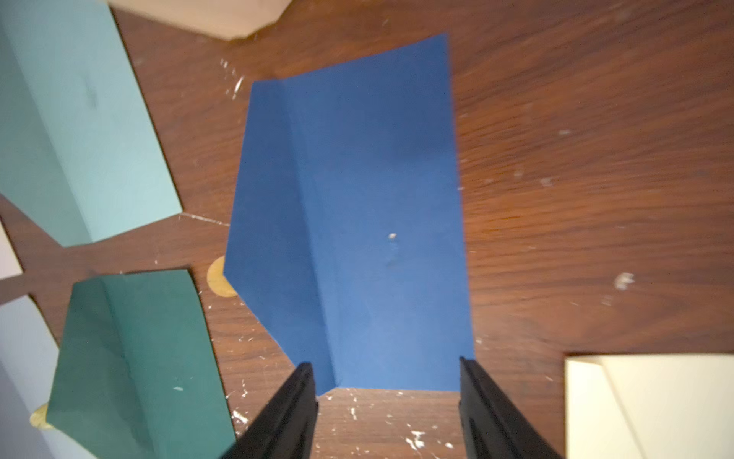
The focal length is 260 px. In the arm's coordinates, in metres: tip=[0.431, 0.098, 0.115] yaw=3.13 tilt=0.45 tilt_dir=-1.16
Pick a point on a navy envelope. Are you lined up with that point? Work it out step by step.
Navy envelope: at (358, 218)
Where the gripper would land: (398, 296)
Gap right in the image ≈ -0.031 m
Gap up in the image ≈ 0.053 m
Image right, in the arm's axes = (cos(yaw), sin(yaw)) = (cos(3.13), sin(3.13)) = (-1.000, 0.012)
Image up, in the arm's axes = (-sin(yaw), cos(yaw)) = (-0.012, -1.000)
Move = gap right × image right + gap up × image up = -0.031 × (-1.000, 0.012) + 0.053 × (-0.012, -1.000) = (0.030, -0.053) m
Goal = tip + move = (0.431, 0.098) + (0.030, -0.053) = (0.461, 0.045) m
Length of the move = √(0.030² + (-0.053)²) = 0.061 m
Lined up (within 0.02 m)? 0.061 ≥ 0.02, so no
